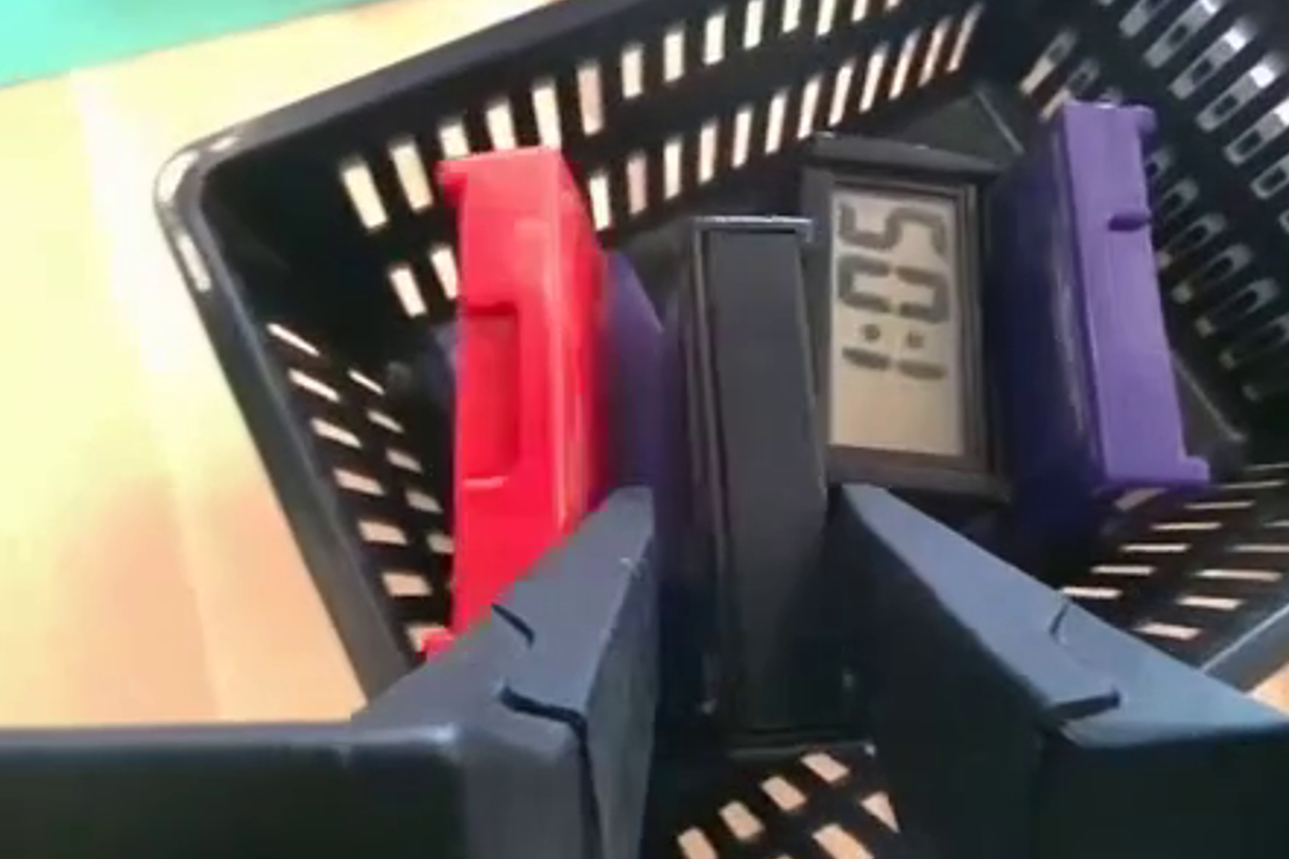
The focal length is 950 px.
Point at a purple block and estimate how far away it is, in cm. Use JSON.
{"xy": [1094, 299], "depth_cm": 13.4}
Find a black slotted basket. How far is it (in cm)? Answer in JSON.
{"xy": [305, 214], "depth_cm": 12.4}
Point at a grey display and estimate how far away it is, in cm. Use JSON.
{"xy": [907, 334], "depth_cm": 15.3}
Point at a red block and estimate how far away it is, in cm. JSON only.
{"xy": [515, 390], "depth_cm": 10.2}
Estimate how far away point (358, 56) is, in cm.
18.3
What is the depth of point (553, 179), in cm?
11.1
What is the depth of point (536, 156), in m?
0.11
